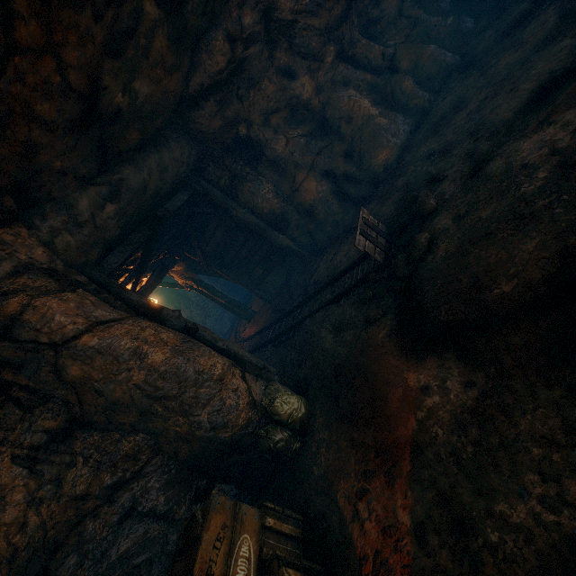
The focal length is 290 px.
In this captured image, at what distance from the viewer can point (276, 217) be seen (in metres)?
8.50

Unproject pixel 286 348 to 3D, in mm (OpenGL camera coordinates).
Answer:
(-33, -1477, -7004)

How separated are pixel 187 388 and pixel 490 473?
370 centimetres

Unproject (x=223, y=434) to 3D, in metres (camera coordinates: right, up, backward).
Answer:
(-0.98, -2.23, -4.39)

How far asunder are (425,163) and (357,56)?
4678mm

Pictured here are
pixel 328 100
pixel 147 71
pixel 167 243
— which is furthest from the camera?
pixel 167 243

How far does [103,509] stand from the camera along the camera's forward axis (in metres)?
3.86

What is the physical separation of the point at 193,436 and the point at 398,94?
9456 mm

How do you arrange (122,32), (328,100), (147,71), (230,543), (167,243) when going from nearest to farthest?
(230,543) → (122,32) → (147,71) → (328,100) → (167,243)

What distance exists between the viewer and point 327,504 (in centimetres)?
323

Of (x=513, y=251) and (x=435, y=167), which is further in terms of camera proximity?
(x=435, y=167)

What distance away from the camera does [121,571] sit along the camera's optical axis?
3.47 m

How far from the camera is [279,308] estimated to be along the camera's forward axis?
31.3ft

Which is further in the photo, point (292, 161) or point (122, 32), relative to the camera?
point (292, 161)

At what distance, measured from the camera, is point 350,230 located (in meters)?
7.48

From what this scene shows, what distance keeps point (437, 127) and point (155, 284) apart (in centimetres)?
853

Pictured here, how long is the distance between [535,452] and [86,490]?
4.94m

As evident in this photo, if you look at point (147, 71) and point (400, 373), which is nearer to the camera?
point (400, 373)

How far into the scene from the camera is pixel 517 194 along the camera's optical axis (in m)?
3.13

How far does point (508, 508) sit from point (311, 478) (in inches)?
93.3

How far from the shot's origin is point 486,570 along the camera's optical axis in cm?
182

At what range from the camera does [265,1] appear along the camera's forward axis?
6.23 metres

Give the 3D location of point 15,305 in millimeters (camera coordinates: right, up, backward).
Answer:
(-3371, -217, -3566)
